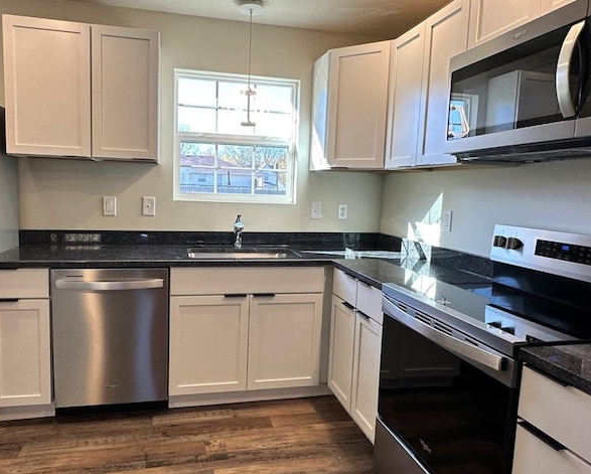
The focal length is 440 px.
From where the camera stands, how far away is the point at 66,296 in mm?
2250

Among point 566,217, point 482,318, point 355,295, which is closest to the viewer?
point 482,318

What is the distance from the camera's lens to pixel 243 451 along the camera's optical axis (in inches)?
84.8

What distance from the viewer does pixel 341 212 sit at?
3.23m

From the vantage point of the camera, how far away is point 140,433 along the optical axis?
2.27 metres

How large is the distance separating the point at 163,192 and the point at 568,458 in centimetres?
252

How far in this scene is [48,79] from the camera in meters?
2.38

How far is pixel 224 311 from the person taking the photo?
2.47m

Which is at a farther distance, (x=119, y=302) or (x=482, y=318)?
(x=119, y=302)

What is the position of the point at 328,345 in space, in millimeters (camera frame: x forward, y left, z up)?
(2642, -198, -649)

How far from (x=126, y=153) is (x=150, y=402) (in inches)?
55.6

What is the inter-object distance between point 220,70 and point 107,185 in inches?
41.4

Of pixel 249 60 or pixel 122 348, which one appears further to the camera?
pixel 249 60

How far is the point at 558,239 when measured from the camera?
1677 mm

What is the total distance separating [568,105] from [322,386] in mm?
2092

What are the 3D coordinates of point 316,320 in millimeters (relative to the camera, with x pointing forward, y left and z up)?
(2613, -125, -493)

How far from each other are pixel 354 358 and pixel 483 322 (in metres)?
0.97

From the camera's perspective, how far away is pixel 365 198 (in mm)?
3262

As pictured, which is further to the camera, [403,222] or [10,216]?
[403,222]

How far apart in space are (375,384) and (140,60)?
2.12 metres

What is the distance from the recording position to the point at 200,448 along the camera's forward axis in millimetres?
2163

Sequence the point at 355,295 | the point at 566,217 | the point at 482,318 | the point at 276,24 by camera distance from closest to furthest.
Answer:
the point at 482,318
the point at 566,217
the point at 355,295
the point at 276,24

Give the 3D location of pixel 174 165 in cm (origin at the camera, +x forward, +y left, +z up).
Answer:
(291, 80, 47)
